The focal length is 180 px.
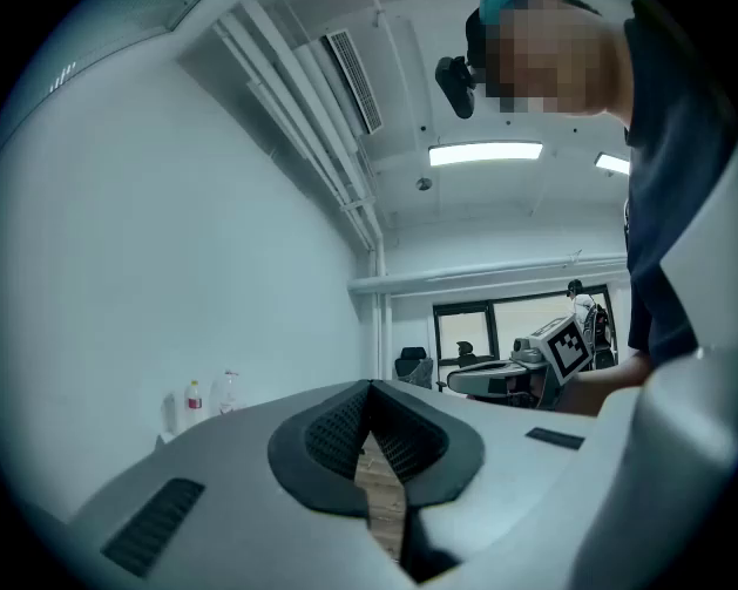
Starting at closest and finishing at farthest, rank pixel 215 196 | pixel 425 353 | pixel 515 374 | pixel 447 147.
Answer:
pixel 515 374 → pixel 215 196 → pixel 447 147 → pixel 425 353

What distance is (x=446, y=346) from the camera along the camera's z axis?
267.1 centimetres

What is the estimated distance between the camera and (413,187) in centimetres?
240.9

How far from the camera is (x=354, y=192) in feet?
6.16

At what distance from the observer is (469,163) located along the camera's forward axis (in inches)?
75.68

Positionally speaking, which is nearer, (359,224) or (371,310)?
(359,224)

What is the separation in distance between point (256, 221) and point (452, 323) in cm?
291.1

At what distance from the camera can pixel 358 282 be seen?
2501 millimetres

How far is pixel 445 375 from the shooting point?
2478 millimetres

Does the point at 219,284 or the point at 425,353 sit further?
the point at 425,353

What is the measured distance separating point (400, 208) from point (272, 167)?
2172 mm

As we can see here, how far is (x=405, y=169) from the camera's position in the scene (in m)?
2.13

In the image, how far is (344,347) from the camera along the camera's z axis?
2.25 meters

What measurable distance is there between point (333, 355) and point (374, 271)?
56.29 inches

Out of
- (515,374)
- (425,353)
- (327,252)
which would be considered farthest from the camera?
(425,353)

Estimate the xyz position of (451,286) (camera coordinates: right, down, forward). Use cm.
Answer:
(119.4, -11.8, 243.9)

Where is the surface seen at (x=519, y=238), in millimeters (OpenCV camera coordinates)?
(2516, -939, 2371)

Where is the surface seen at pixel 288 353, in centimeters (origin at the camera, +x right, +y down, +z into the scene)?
(-64.4, 47.0, 130.2)

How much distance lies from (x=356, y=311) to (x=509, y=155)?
2840mm

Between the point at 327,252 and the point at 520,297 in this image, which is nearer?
the point at 327,252

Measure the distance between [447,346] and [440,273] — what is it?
1250 millimetres

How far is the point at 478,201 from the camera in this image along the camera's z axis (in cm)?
256.6

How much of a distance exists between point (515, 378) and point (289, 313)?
4.804ft
